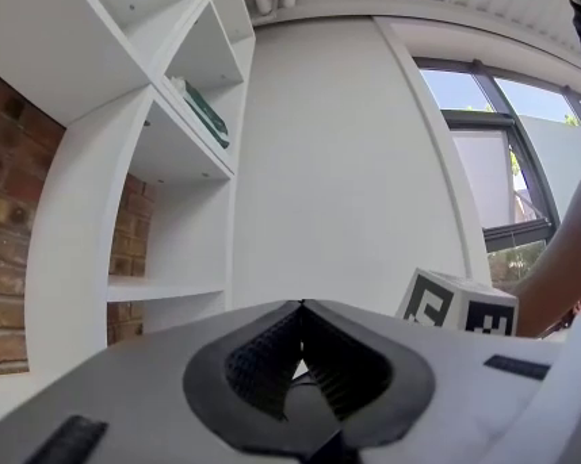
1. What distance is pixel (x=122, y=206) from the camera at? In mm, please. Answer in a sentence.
From where the picture was taken, pixel (x=122, y=206) is about 485 mm away.
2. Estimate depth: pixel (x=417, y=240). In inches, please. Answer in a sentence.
From the lens, pixel (x=417, y=240) is about 28.1 in away.
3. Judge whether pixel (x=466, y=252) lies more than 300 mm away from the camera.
Yep.
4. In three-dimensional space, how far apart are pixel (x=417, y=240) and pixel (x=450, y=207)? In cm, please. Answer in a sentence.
A straight line from pixel (x=417, y=240) to pixel (x=450, y=207) would be 21.4 cm long.
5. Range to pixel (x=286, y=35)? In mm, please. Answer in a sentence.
Measured from the camera, pixel (x=286, y=35) is 1077 mm away.
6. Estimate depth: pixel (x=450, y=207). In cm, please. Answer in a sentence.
The z-distance from the camera to pixel (x=450, y=207) is 70.9 cm.
